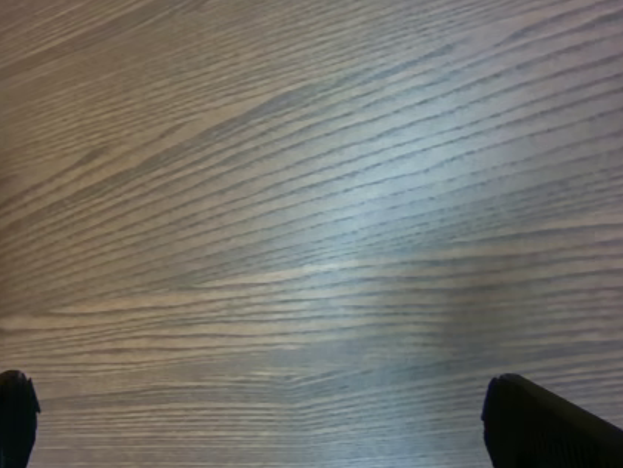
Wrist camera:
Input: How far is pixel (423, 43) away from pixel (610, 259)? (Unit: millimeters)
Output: 167
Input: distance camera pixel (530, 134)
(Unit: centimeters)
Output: 29.6
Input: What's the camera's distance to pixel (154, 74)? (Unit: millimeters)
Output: 350
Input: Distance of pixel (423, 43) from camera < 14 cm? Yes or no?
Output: no
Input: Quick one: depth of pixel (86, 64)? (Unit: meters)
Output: 0.363
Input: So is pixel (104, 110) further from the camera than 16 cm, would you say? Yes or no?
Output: yes
